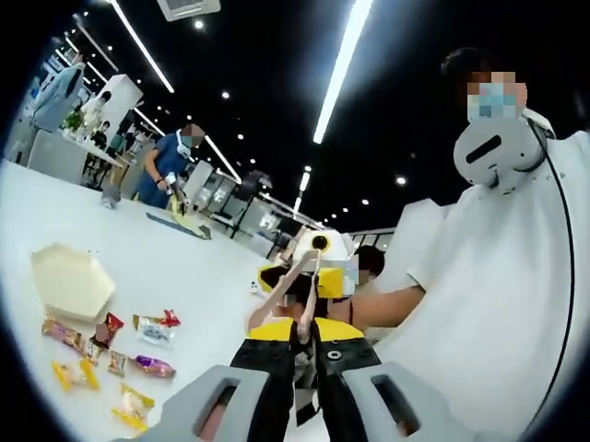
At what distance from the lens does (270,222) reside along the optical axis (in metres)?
5.779

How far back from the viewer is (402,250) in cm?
274.6

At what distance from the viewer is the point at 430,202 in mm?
2584

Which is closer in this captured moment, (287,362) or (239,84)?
(287,362)

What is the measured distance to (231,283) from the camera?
786mm

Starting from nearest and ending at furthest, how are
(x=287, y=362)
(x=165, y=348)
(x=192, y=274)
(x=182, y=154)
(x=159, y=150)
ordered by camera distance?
(x=287, y=362) < (x=165, y=348) < (x=192, y=274) < (x=159, y=150) < (x=182, y=154)

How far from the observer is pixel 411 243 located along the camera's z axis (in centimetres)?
258.9

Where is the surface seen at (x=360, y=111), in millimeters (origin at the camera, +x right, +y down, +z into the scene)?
(797, -1519, 2139)

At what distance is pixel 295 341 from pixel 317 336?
0.041 ft

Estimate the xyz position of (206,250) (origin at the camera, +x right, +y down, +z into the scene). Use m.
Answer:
(-0.546, 0.129, 1.052)

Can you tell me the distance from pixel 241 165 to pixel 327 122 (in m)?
4.159

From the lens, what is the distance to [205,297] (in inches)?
20.73

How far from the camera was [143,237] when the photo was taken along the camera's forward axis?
2.000 ft

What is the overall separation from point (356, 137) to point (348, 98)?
0.728 meters

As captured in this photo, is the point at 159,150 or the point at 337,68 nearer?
the point at 159,150

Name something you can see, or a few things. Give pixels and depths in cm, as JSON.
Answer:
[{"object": "white table", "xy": [183, 267], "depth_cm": 63.0}]

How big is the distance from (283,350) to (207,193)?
20.961 feet

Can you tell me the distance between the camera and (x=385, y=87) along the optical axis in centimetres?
157.3
